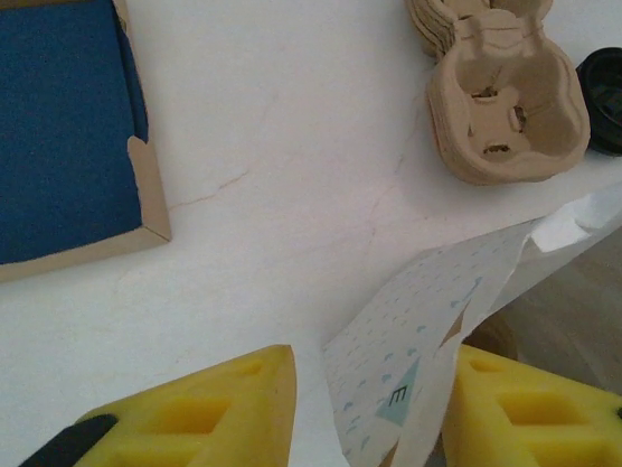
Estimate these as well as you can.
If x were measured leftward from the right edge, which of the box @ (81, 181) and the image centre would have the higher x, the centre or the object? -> The object.
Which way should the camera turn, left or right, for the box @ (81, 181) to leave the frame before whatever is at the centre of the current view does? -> Right.
